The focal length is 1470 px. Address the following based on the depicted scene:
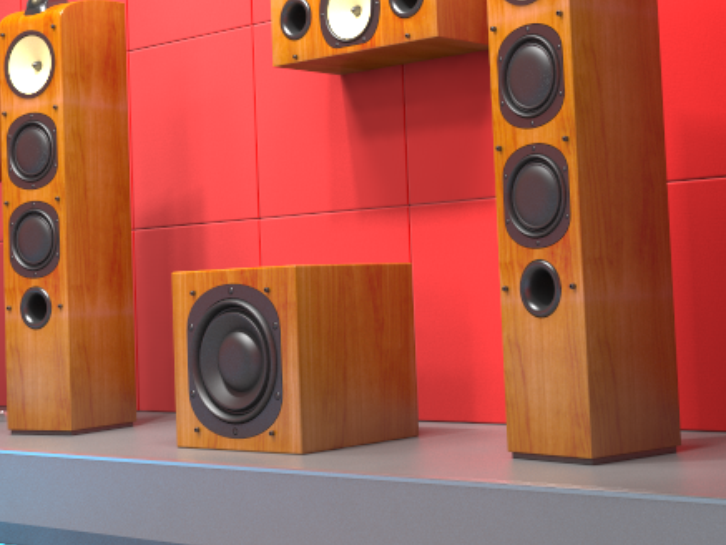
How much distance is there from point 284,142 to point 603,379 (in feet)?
4.74

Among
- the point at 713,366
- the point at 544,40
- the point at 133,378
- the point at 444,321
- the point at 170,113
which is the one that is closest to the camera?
the point at 544,40

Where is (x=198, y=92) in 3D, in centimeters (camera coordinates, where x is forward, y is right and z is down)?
(391, -44, -48)

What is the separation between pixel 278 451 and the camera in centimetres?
286

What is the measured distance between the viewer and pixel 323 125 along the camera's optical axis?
3610mm

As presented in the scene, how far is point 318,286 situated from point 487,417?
63 centimetres

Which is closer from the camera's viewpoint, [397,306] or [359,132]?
[397,306]

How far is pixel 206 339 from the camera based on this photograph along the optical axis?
2992 mm

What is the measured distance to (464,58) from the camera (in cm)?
331

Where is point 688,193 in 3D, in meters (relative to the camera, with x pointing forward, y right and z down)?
(2.94, 0.65, -0.16)

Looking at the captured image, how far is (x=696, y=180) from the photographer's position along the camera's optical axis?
2.93 meters

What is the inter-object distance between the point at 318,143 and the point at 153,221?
65cm

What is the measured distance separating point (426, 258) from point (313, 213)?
1.25ft

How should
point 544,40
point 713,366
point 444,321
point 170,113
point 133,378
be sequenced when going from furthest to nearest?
point 170,113 → point 133,378 → point 444,321 → point 713,366 → point 544,40

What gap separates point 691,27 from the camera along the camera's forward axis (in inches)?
115

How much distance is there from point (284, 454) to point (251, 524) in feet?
0.72

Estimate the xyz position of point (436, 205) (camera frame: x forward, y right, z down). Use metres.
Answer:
(3.38, 0.17, -0.15)

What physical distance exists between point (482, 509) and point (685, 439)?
657 mm

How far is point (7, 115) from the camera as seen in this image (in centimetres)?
353

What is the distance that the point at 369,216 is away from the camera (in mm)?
3511

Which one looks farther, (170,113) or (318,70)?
(170,113)

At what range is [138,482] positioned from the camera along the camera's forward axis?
9.39 feet
